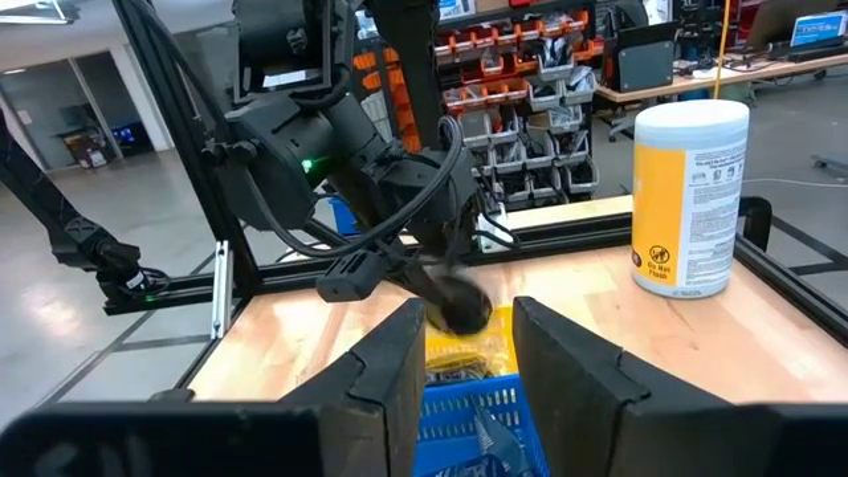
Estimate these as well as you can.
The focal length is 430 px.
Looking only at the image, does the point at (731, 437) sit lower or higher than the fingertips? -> lower
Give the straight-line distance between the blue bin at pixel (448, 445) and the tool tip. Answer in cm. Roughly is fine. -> 32 cm
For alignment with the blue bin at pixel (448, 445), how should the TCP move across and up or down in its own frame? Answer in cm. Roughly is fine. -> 1 cm to the right and 25 cm down
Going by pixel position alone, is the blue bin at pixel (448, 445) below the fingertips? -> yes
